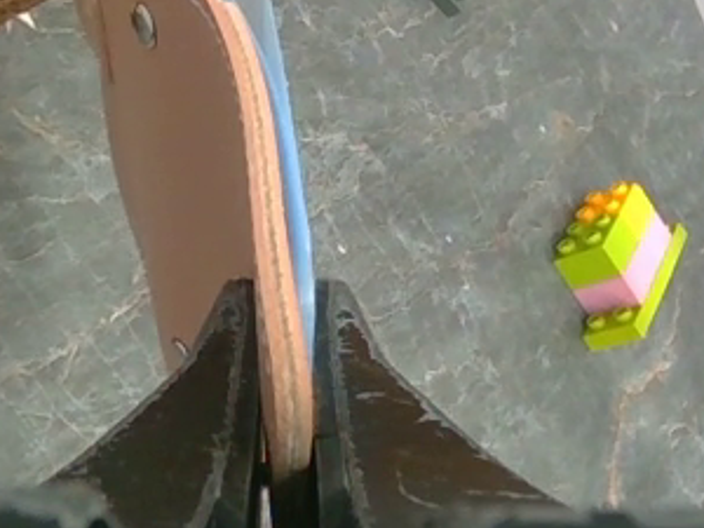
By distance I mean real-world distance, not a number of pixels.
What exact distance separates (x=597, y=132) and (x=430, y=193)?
175 mm

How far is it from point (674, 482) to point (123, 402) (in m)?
0.339

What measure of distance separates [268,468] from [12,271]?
26.0cm

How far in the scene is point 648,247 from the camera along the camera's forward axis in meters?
0.547

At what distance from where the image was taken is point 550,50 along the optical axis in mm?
601

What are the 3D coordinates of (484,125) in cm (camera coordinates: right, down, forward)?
(6.9, -7.3, 53.1)

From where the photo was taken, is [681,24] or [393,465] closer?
[393,465]

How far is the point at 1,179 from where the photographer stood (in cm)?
32.8

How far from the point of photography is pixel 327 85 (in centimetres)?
45.3

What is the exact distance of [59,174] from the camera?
0.344 m

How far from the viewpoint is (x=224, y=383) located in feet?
0.337

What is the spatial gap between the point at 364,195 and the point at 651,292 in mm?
178

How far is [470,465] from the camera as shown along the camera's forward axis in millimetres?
84

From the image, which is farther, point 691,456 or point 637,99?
point 637,99

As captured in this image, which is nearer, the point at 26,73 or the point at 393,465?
the point at 393,465

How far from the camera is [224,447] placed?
0.089 metres

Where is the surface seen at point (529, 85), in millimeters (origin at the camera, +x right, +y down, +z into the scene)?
(100, -101, 572)

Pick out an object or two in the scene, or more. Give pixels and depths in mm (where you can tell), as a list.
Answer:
- blue card (294, 200)
- card holder (174, 106): 134 mm
